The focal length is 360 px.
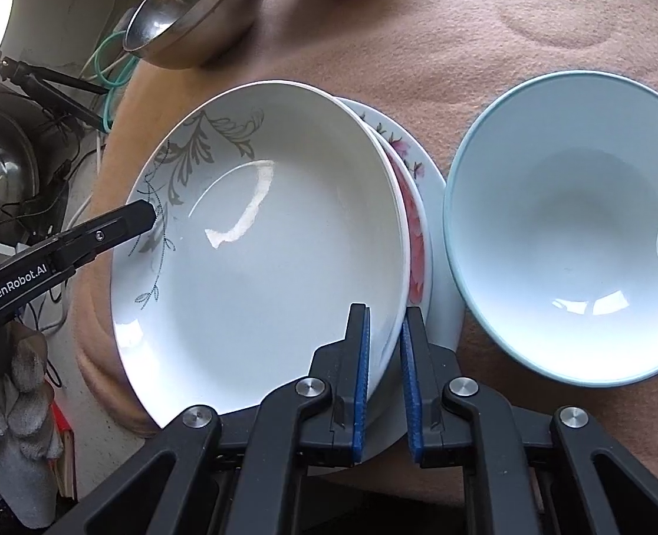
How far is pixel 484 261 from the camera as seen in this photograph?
0.117 m

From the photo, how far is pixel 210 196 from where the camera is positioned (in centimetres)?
20.5

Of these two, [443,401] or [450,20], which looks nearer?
[443,401]

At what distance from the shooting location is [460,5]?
0.179 m

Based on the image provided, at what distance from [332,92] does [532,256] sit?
157 millimetres

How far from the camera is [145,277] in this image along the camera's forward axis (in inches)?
8.03

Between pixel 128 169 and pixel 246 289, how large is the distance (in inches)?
8.86

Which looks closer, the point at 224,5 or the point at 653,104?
the point at 653,104

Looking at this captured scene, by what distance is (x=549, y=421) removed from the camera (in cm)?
6.9

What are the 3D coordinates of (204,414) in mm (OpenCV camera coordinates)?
(-29, 34, 77)

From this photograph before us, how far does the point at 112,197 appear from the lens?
12.47 inches

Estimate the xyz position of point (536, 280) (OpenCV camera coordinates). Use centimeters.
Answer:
(8.6, 0.7, 13.4)

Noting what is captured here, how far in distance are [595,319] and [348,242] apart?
4.31 inches

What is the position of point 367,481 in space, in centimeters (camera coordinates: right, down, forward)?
(1.6, 11.5, 17.0)

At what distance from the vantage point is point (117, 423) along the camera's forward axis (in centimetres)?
31.3

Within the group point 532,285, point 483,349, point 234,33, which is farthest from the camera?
point 234,33

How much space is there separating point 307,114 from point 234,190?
65 millimetres

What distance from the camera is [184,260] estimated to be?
0.207 meters

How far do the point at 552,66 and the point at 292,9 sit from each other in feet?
0.700

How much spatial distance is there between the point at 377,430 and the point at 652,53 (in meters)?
0.253

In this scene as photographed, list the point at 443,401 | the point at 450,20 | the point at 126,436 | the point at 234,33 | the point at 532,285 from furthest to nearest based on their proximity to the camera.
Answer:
the point at 126,436, the point at 234,33, the point at 450,20, the point at 532,285, the point at 443,401

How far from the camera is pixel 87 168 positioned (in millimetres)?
440

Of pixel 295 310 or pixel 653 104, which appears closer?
pixel 653 104
